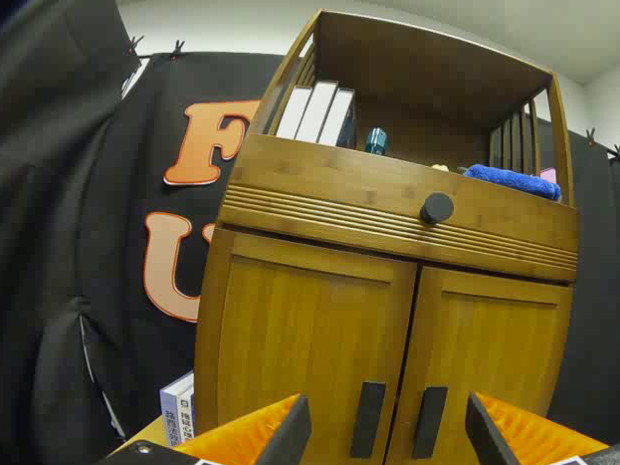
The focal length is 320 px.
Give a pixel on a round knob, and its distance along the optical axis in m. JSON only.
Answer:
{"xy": [438, 206], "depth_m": 0.368}

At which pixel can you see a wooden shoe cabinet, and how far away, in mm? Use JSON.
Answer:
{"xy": [393, 209], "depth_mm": 405}

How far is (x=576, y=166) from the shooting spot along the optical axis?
0.830 m

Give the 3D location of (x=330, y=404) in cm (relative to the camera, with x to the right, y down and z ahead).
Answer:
(1.4, 25.6, 36.5)

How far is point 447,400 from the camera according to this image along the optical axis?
1.188 feet

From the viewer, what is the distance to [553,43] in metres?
1.322

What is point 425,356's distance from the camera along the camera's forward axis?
376 millimetres

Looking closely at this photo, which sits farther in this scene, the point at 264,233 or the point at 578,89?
the point at 578,89

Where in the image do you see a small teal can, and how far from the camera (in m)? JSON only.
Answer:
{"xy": [375, 140], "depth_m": 0.705}

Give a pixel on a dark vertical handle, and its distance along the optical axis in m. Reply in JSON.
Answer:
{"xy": [367, 419], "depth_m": 0.332}

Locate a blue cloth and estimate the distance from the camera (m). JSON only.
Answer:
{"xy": [513, 180], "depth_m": 0.432}

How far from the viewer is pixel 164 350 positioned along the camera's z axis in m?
0.828

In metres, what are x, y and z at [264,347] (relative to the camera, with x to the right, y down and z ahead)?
(-0.065, 0.162, 0.382)

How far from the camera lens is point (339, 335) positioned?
38.2 centimetres

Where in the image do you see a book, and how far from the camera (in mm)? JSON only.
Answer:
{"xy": [179, 407], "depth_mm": 491}

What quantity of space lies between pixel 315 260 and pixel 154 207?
2.211ft

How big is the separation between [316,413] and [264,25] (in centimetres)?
171.7

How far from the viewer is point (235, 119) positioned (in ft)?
2.925

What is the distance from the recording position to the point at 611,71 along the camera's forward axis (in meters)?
1.221

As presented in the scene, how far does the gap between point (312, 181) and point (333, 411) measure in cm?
35.0

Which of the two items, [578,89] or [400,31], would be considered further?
[578,89]

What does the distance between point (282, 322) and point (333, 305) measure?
7.0 centimetres

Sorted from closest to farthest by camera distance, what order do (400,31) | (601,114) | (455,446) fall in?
(455,446) → (400,31) → (601,114)
